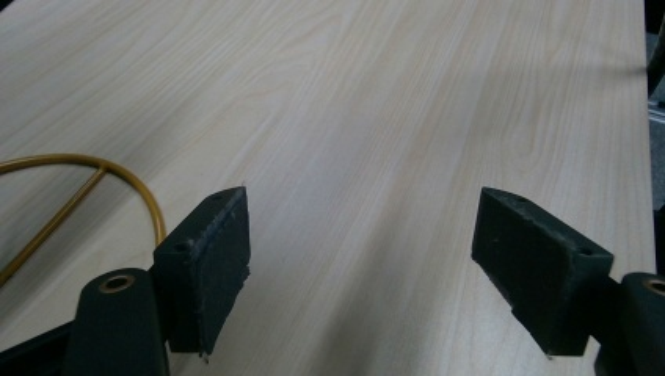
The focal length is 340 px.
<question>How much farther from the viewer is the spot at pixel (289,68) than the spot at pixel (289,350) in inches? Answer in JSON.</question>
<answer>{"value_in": 4.0}</answer>
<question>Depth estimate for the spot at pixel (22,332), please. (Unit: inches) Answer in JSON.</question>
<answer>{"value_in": 6.1}</answer>
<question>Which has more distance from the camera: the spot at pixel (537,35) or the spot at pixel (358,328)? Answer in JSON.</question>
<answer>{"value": "spot at pixel (537,35)"}</answer>
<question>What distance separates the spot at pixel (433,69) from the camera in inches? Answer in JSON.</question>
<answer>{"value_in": 9.9}</answer>
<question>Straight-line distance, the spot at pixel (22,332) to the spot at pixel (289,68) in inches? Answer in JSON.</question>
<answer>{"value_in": 8.4}</answer>
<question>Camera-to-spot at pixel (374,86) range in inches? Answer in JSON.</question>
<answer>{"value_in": 9.5}</answer>
